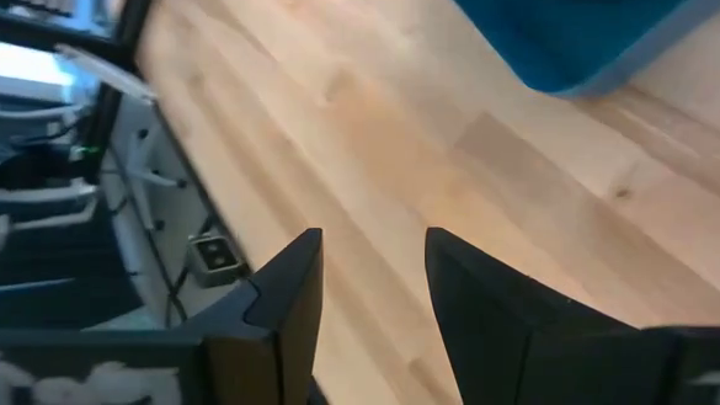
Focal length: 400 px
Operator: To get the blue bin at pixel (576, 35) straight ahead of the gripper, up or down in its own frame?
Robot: up
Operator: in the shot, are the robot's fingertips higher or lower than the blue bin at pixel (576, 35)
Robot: lower
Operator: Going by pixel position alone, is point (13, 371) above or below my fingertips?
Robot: below
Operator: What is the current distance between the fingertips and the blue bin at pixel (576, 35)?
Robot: about 7.8 in
